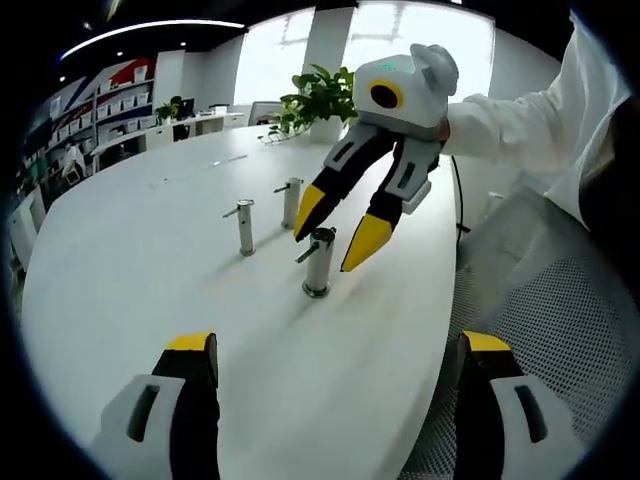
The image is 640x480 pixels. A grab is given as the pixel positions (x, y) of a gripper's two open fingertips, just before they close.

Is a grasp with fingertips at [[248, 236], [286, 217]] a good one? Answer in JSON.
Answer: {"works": false, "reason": "slips"}

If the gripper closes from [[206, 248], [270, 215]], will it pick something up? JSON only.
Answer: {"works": true}

